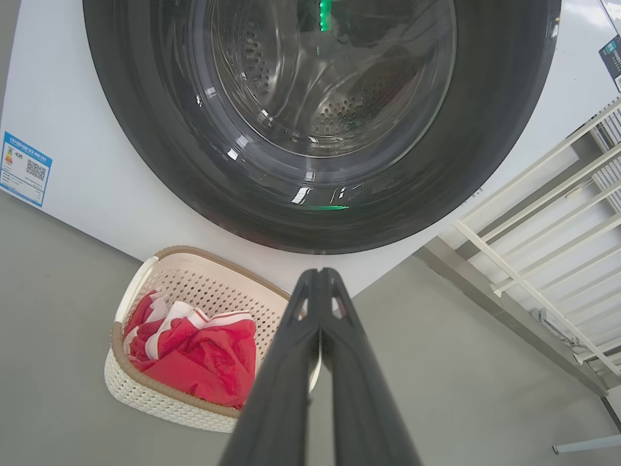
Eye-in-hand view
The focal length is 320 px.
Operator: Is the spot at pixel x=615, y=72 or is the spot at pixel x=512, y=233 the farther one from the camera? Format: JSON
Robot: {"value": "spot at pixel x=512, y=233"}
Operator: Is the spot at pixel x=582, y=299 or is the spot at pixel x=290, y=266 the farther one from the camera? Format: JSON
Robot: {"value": "spot at pixel x=582, y=299"}
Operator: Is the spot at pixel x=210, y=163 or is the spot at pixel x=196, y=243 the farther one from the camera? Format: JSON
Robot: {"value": "spot at pixel x=196, y=243"}
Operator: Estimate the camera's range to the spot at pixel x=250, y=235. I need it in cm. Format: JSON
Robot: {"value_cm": 48.4}
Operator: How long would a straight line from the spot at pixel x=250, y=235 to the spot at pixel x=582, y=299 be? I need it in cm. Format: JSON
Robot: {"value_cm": 214.4}
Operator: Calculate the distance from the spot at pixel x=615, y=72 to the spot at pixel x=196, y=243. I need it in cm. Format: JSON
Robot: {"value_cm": 62.6}
